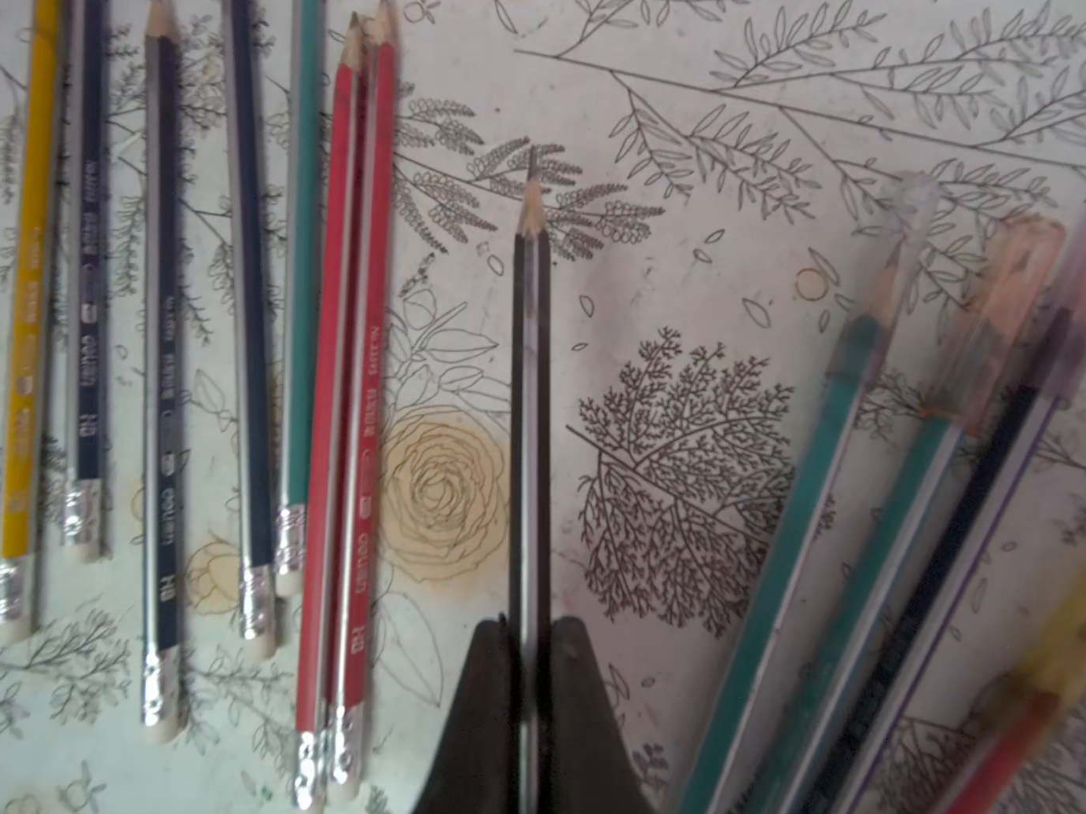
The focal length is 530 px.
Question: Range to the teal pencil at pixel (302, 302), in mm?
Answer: 131 mm

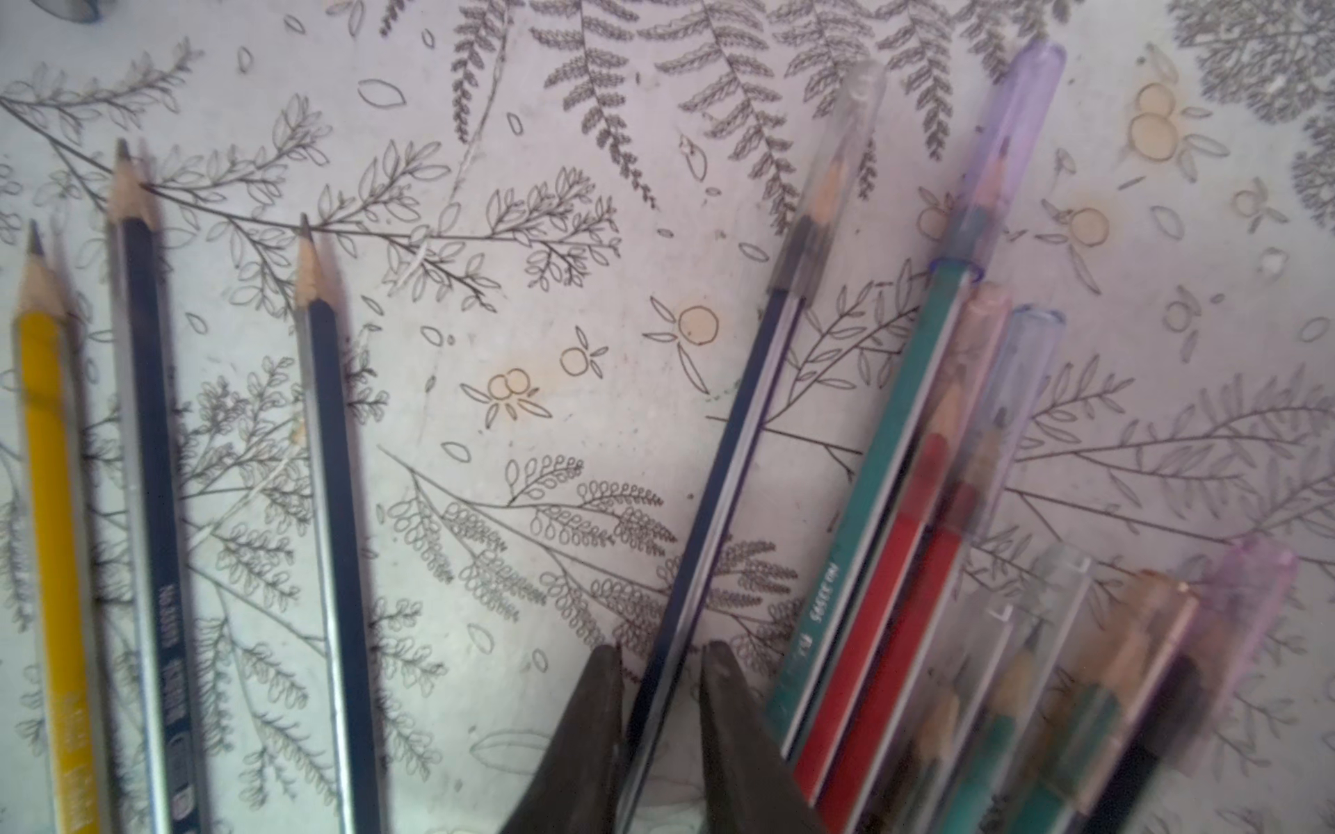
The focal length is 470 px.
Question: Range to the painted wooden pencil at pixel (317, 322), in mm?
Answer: 96 mm

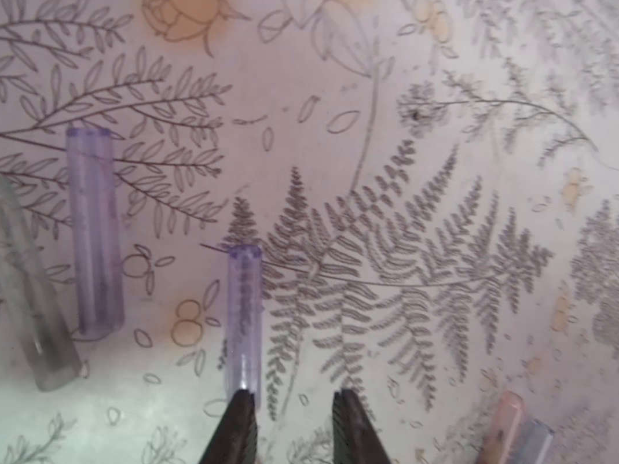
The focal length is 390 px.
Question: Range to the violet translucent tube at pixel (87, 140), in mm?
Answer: 85 mm

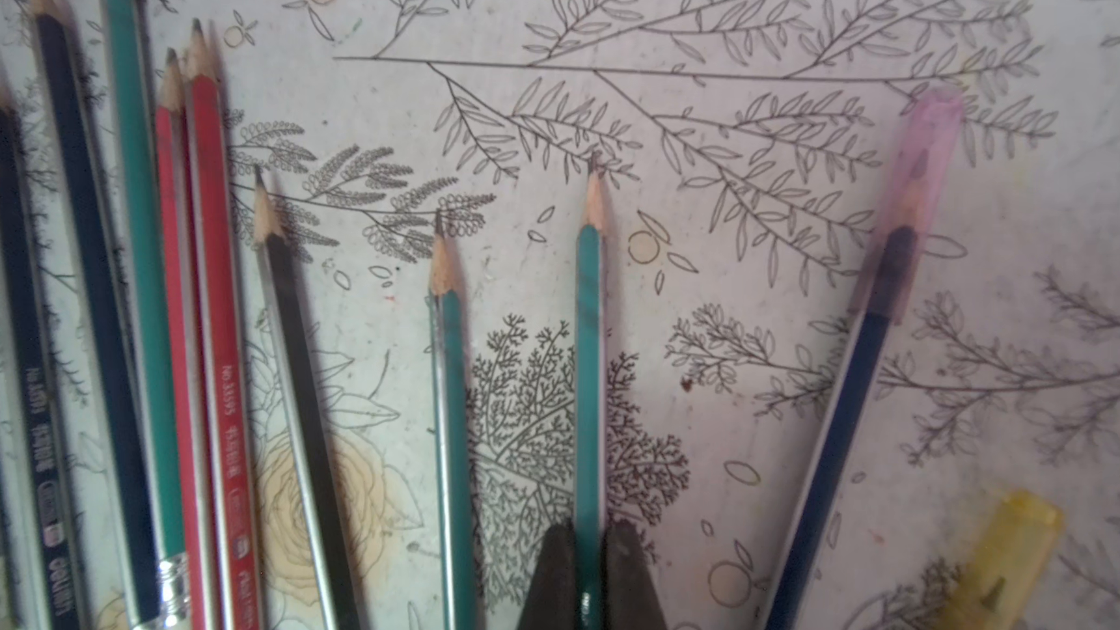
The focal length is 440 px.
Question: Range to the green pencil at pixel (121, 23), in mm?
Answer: 118 mm

